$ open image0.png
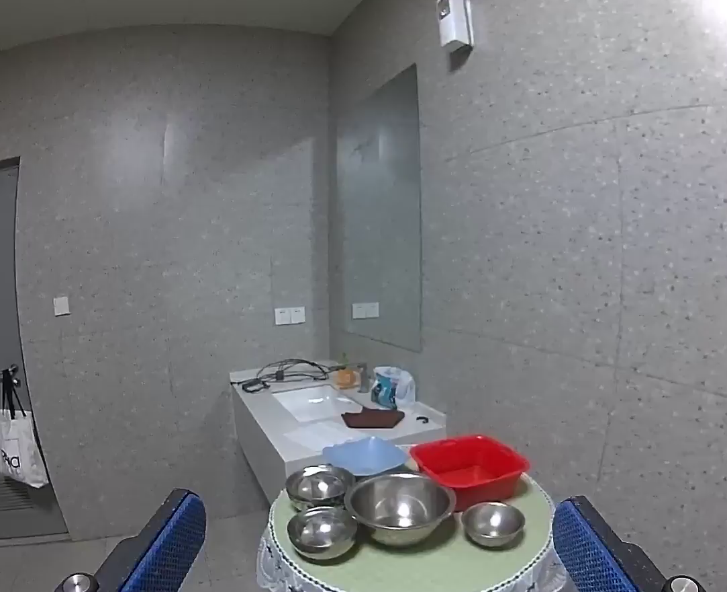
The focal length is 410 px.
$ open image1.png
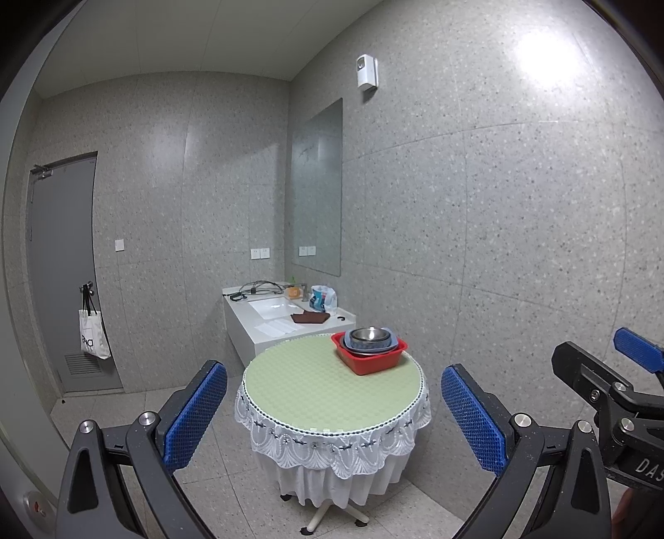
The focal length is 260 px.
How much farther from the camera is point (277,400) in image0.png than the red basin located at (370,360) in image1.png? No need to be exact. 1.0 m
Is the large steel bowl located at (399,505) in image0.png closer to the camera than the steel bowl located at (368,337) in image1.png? yes
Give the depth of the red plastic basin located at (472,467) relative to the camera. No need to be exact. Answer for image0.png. 0.9 m
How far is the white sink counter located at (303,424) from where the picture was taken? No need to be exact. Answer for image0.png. 1.5 m
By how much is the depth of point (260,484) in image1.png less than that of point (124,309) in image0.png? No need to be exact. 0.8 m
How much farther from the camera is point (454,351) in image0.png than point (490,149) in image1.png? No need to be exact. 0.7 m
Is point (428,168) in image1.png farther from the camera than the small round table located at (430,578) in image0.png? yes
